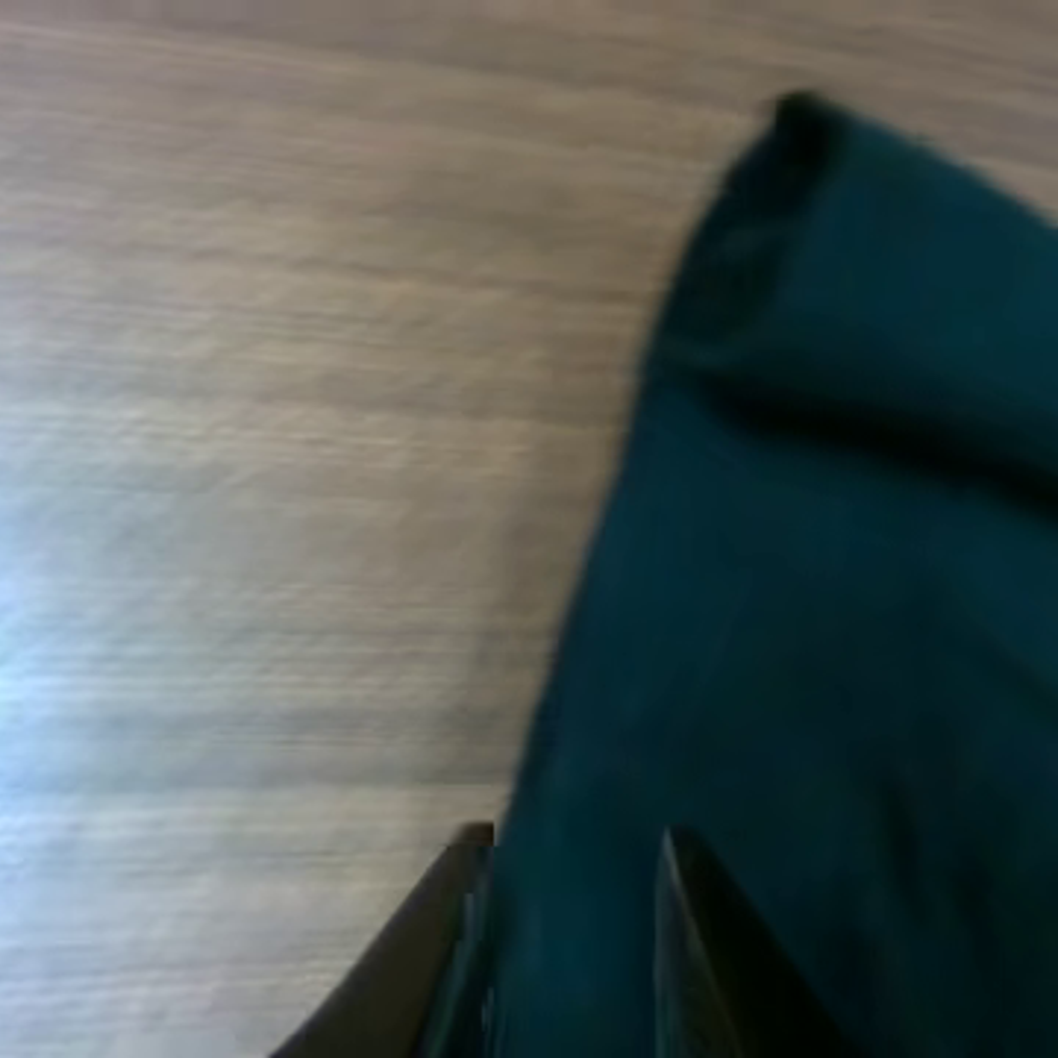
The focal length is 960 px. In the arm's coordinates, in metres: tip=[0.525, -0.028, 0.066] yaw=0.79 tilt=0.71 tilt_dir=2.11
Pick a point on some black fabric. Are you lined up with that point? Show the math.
Black fabric: pixel (1047, 642)
Going straight down, the gripper lands at: (495, 817)
Gap right in the picture ≈ 0.113 m
Gap up in the picture ≈ 0.033 m
Picture right, in the arm's axes = (cos(yaw), sin(yaw)) = (cos(0.79), sin(0.79)) = (0.704, 0.710)
Picture up, in the arm's axes = (-sin(yaw), cos(yaw)) = (-0.710, 0.704)
Move = gap right × picture right + gap up × picture up = 0.113 × (0.704, 0.710) + 0.033 × (-0.710, 0.704) = (0.056, 0.103) m
New position = tip + move = (0.525, -0.028) + (0.056, 0.103) = (0.581, 0.075) m
Distance to move = √(0.056² + 0.103²) = 0.117 m
Lined up (within 0.02 m)? 0.117 ≥ 0.02, so no
